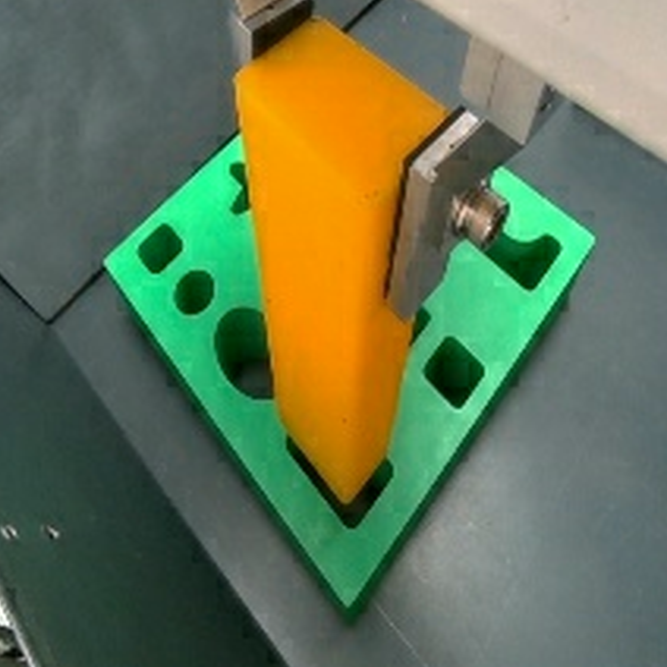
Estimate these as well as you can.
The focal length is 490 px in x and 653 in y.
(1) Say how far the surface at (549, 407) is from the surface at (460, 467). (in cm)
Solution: 6.8 centimetres.
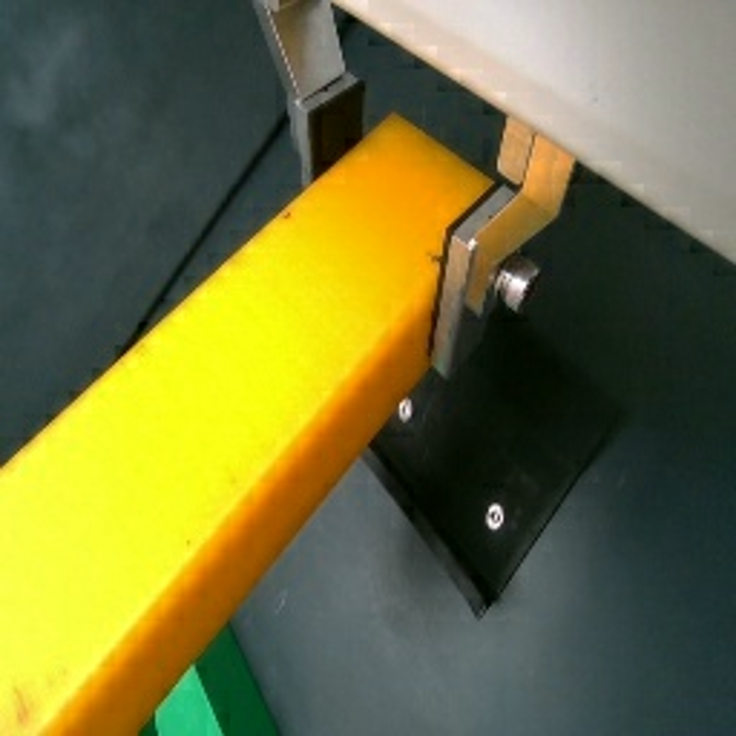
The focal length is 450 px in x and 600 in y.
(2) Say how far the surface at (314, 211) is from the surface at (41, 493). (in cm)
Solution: 8.9 centimetres.
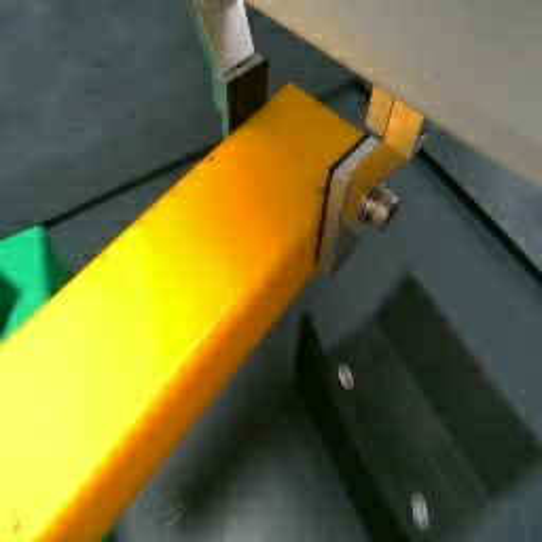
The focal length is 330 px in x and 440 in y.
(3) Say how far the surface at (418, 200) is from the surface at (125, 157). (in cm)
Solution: 29.5 centimetres.
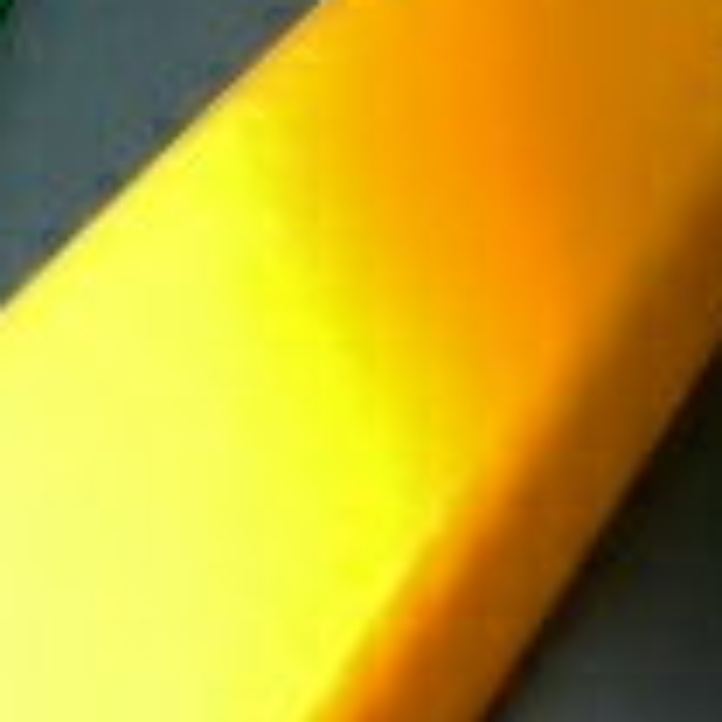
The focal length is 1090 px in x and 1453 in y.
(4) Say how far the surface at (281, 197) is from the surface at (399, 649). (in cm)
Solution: 3.9 centimetres.
